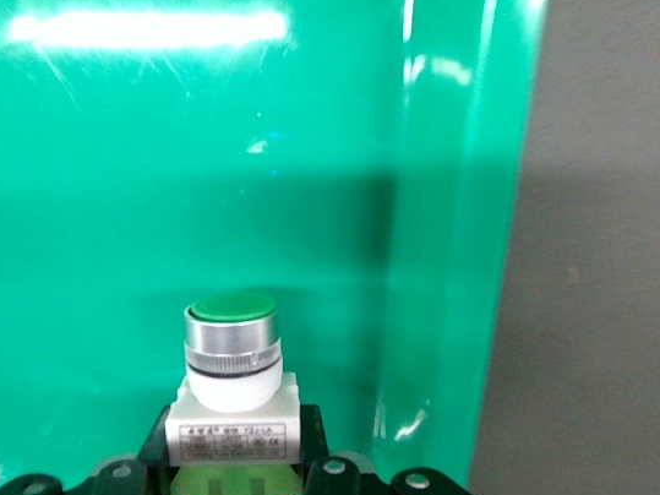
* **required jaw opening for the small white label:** 1.0 centimetres
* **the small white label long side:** 3.0 centimetres
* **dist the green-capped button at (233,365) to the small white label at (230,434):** 1.9 centimetres
